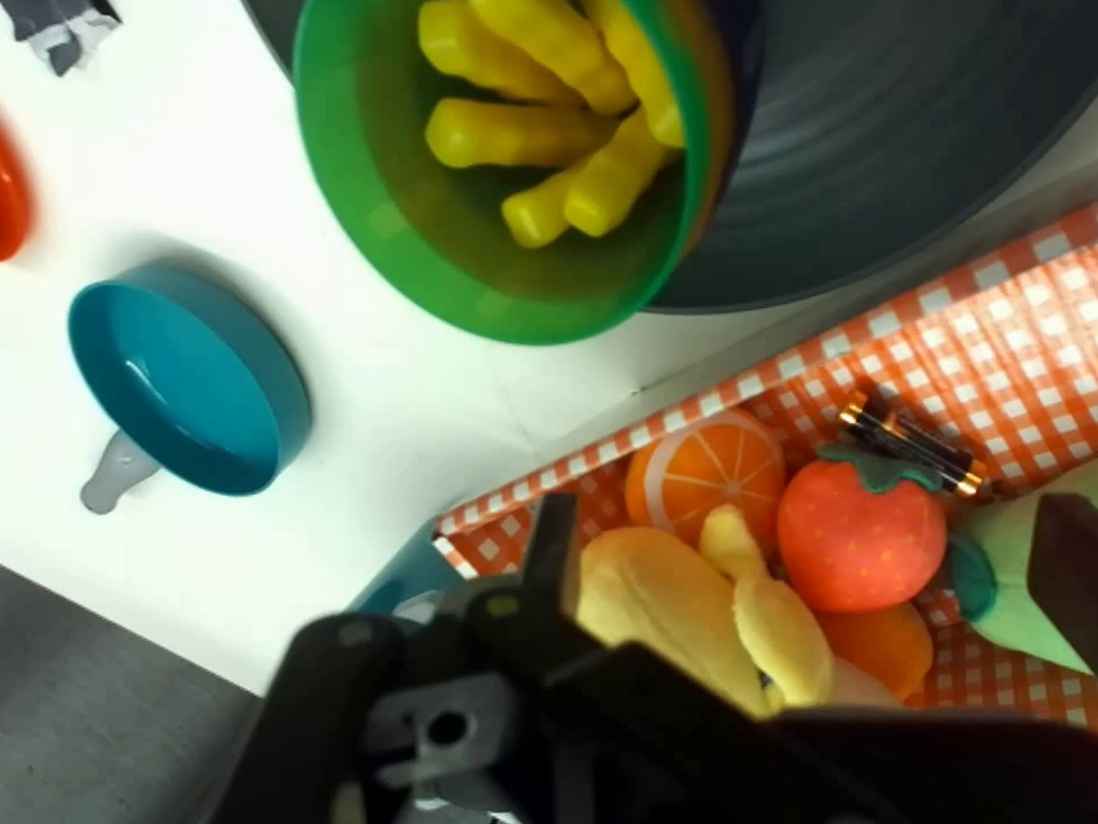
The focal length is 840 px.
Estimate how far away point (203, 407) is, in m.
0.402
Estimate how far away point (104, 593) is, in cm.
54.8
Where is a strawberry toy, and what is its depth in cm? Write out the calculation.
Location: (861, 533)
Edge pixels: (776, 534), (946, 545)
Apparent size = √((946 - 776)² + (545 - 534)²) = 170 px
Real size ≈ 5.1 cm
Depth = focal length × real size / apparent size = 840 × 5.1 / 170 = 25.2 cm
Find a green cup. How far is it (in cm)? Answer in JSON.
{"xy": [384, 216], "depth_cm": 17.2}
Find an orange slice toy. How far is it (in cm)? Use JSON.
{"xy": [730, 468], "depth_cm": 26.6}
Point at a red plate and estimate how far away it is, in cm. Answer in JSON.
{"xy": [2, 161], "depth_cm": 36.4}
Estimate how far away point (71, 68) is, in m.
0.328
